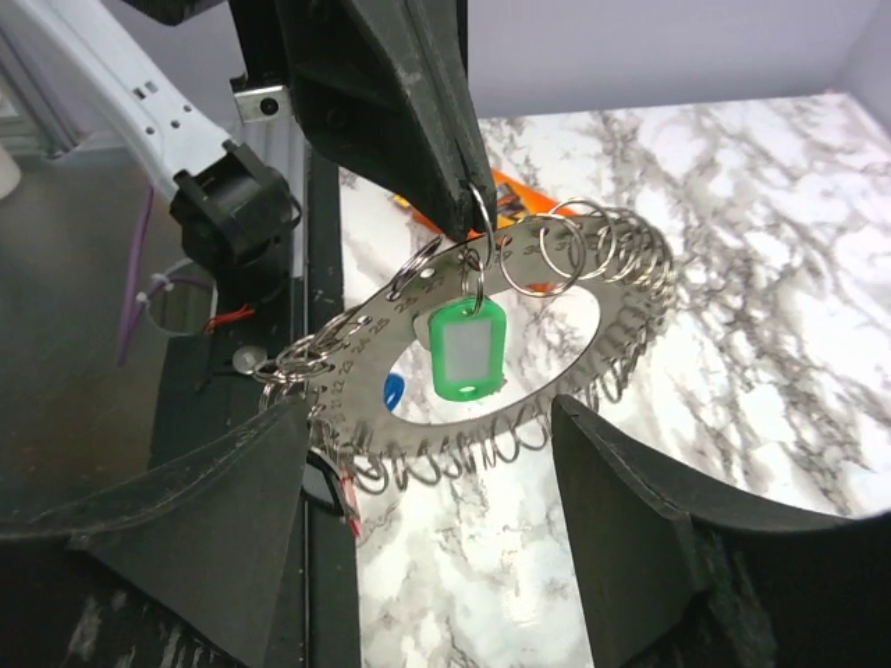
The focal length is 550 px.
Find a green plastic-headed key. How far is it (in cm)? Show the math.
Pixel: (467, 348)
Endpoints: (430, 350), (504, 350)
Apparent span = 504 - 430 = 74 px
Real span ≈ 2.3 cm
Distance = focal length * real span / apparent span = 550 * 2.3 / 74 = 17.1 cm
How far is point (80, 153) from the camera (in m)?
0.659
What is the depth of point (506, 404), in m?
0.474
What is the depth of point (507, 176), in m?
0.646
